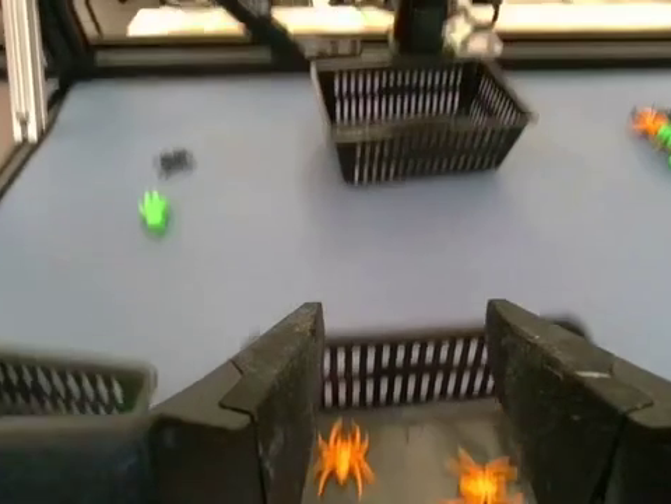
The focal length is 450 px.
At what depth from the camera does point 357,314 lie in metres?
0.276

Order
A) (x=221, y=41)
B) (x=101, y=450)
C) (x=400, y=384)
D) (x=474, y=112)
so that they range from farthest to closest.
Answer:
1. (x=221, y=41)
2. (x=474, y=112)
3. (x=400, y=384)
4. (x=101, y=450)

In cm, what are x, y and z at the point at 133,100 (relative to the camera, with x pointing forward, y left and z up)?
(45.0, 19.5, 14.7)

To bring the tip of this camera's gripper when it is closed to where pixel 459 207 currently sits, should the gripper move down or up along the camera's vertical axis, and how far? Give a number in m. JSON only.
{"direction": "up", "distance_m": 0.052}

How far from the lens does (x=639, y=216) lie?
0.329m

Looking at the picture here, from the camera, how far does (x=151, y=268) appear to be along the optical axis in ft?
1.000

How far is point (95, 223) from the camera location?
0.334 meters

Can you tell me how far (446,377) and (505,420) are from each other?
0.130 ft

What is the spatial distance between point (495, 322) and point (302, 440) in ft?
0.153

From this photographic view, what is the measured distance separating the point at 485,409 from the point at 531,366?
6.45 inches

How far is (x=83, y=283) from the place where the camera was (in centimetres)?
29.7

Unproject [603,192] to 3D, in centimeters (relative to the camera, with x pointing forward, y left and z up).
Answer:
(34.7, -21.1, 4.7)

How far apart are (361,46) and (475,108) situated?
0.526 ft

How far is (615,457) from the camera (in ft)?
0.196

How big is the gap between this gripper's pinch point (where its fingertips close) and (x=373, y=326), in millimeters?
163

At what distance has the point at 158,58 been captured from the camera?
0.475 meters

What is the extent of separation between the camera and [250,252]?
312 mm

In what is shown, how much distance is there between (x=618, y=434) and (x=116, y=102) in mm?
489

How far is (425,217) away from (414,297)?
2.91 inches

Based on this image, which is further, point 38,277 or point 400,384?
point 38,277

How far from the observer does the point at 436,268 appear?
0.299 meters

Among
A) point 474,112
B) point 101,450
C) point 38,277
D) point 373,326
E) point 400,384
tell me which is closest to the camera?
point 101,450

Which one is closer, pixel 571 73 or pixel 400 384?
pixel 400 384

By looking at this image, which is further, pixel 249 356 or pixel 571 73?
pixel 571 73

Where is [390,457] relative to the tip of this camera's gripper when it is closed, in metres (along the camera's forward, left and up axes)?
(0.108, -0.010, -0.079)

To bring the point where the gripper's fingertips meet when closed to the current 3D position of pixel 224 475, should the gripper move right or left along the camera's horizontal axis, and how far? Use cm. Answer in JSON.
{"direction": "left", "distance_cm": 2.8}

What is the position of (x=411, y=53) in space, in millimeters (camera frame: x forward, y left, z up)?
(469, -80, 205)
